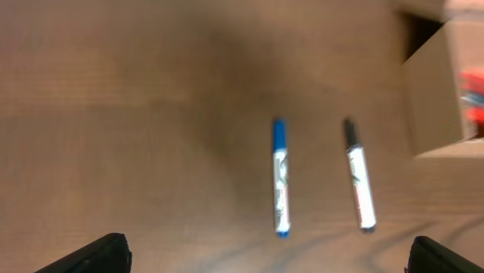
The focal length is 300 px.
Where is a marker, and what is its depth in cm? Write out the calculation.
Location: (355, 154)
Edges: (349, 119), (370, 232)
Size in the image = sqrt((370 - 349)**2 + (232 - 119)**2) = 115 px
Physical size ~ 14.3 cm
Distance from the camera = focal length * physical size / size in the image = 300 * 14.3 / 115 = 37.3 cm
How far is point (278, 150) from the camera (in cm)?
37.0
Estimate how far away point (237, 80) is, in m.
0.40
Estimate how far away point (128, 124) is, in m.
0.37
